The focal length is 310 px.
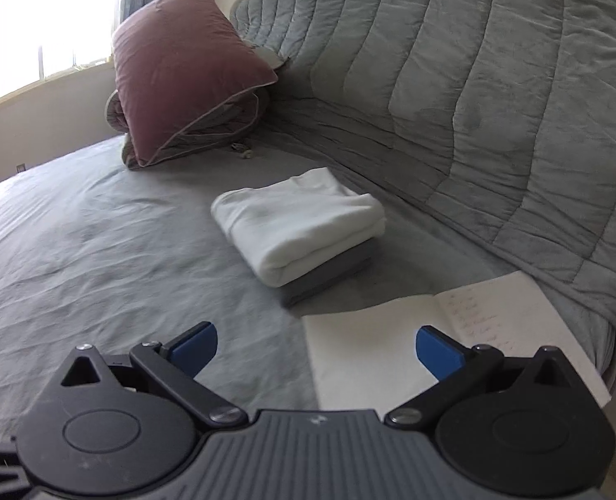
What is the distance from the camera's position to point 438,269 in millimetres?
391

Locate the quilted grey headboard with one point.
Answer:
[500, 102]

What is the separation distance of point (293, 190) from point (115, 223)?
0.368 meters

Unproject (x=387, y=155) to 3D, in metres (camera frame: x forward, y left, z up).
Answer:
(0.570, -0.155, 0.187)

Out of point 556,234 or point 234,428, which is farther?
point 556,234

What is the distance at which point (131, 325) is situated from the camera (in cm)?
32.3

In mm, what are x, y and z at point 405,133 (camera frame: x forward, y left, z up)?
(525, -180, 218)

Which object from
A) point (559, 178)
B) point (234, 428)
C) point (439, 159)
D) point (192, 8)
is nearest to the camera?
point (234, 428)

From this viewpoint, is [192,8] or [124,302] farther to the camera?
[192,8]

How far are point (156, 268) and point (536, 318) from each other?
0.519m

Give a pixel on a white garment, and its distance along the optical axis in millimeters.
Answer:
(302, 222), 355 millimeters

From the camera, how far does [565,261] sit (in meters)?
0.302

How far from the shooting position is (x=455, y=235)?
1.455ft

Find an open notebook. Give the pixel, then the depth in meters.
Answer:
(397,337), 0.299 meters

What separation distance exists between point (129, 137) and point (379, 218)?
2.732 ft

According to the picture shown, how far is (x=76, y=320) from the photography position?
31.9 cm

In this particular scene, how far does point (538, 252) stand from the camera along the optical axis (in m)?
0.333

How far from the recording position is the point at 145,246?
45.5 centimetres

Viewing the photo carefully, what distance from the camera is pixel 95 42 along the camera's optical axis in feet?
5.124

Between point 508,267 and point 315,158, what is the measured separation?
19.63 inches

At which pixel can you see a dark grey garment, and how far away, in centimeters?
(335, 271), 36.9 centimeters
